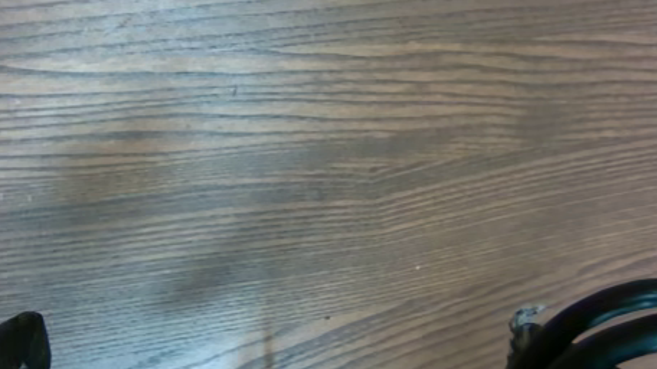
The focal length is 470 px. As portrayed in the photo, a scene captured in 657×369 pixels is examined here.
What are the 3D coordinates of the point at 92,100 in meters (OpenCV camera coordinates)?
(-0.119, -0.043, 0.226)

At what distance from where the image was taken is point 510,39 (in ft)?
1.019

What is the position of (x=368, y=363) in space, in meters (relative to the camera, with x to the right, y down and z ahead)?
(0.025, 0.117, 0.311)

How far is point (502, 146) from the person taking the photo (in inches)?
12.67

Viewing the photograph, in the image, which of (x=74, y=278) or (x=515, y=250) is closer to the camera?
(x=74, y=278)

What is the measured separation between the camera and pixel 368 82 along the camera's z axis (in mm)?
279

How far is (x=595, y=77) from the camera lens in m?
0.341

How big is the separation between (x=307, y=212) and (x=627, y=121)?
25.1cm

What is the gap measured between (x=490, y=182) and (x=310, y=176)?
127 mm

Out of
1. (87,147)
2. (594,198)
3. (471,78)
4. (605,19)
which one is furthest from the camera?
(594,198)

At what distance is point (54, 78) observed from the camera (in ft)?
0.714

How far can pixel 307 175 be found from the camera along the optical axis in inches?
10.81

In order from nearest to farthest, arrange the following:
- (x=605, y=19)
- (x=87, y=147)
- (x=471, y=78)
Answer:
(x=87, y=147), (x=471, y=78), (x=605, y=19)

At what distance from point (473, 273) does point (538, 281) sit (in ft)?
0.190

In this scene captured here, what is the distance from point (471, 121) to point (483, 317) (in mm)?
138

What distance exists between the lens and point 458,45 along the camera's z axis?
0.977 feet

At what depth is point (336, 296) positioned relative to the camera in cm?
29.4

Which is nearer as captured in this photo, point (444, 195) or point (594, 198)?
point (444, 195)

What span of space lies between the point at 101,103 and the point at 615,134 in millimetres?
347

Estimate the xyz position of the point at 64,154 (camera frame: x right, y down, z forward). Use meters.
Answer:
(-0.134, -0.015, 0.225)

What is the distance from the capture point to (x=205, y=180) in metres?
0.253

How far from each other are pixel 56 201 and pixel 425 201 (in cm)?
21.5
